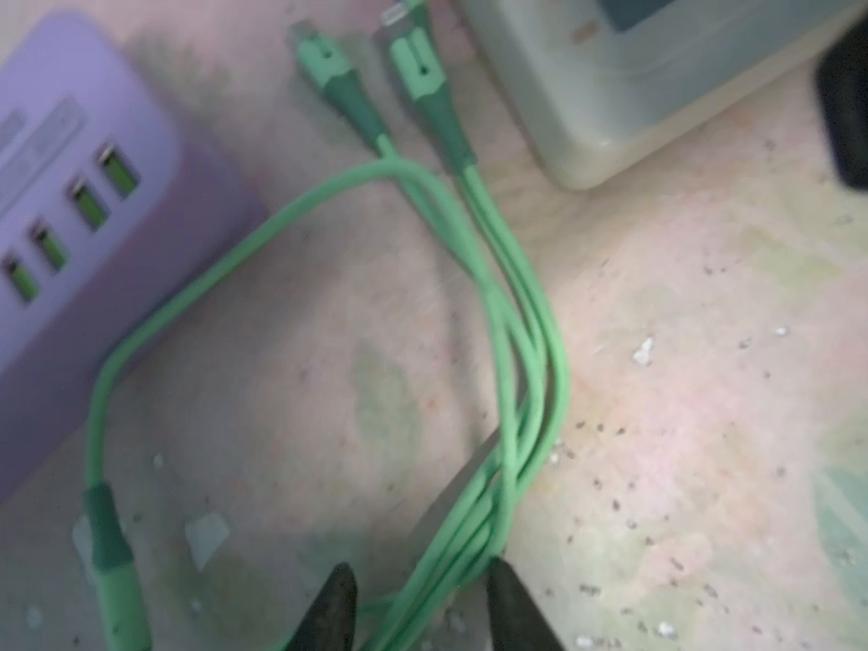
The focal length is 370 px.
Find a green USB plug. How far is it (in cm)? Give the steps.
Location: (324, 61)
Endpoints: (323, 96), (356, 72)
Apparent size = √((356 − 323)² + (96 − 72)²) = 41 px
Real size ≈ 1.1 cm
Distance from the camera = focal length × real size ÷ apparent size = 370 × 1.1 ÷ 41 = 9.9 cm
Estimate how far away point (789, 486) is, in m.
0.087
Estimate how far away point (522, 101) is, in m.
0.087
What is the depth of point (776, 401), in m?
0.088
